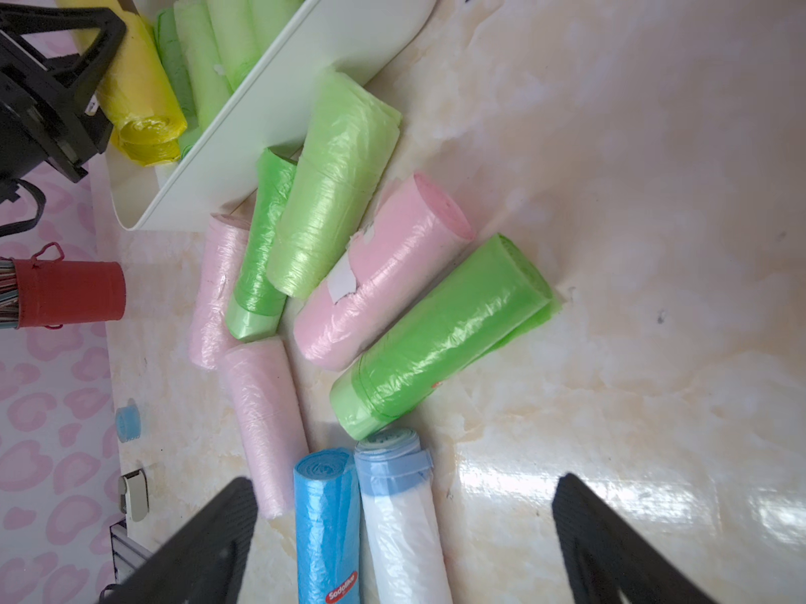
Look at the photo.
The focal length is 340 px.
* **the bright green roll @ (x=353, y=127) offset left or right of the jaws:** Left 28 mm
* **the blue roll @ (x=327, y=481) offset left or right of the jaws:** Left 52 mm
* **viewer distance to the blue roll @ (x=327, y=481):** 245 mm
* **the bright green roll @ (x=353, y=127) vert. offset from the gripper axis, wrist cam:** Up 85 mm
* **distance camera to the bright green roll @ (x=353, y=127):** 200 mm
